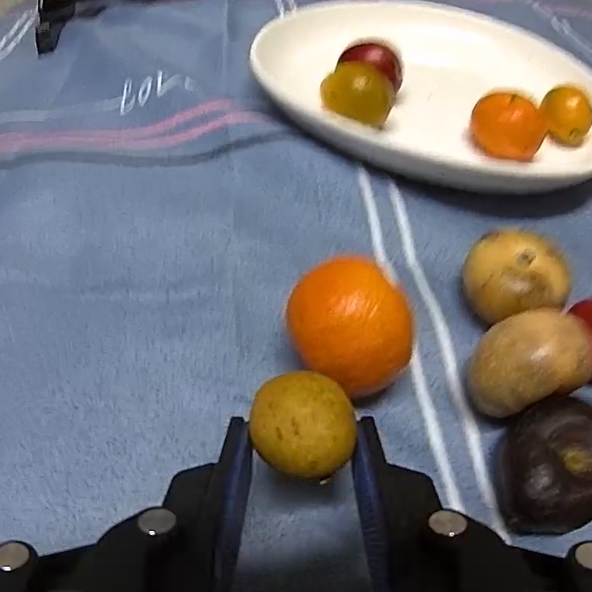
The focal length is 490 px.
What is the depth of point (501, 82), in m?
0.326
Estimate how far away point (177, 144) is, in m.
0.259
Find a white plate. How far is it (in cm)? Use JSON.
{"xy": [455, 55], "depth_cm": 34.6}
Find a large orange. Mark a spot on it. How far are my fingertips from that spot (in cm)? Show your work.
Where the fingertips would meet: at (298, 433), depth ≈ 13.1 cm
Large orange: at (349, 320), depth ≈ 14.2 cm
Ahead = object depth - fingertip depth = 14.2 - 13.1 = 1.1 cm
Right of the fingertips ≈ 1.5 cm
Down from the fingertips ≈ -3.1 cm
Straight-line distance = √(ahead² + right² + down²) = √(1.1² + 1.5² + (-3.1)²) = 3.6 cm
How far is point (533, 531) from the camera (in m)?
0.135
